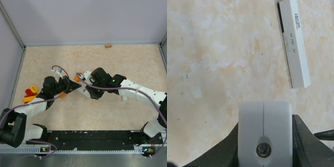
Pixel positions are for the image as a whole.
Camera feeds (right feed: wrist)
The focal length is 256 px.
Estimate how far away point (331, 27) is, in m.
0.667
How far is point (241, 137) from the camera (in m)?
0.096
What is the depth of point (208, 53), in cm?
29.2
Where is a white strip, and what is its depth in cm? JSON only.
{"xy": [294, 44], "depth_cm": 43.4}
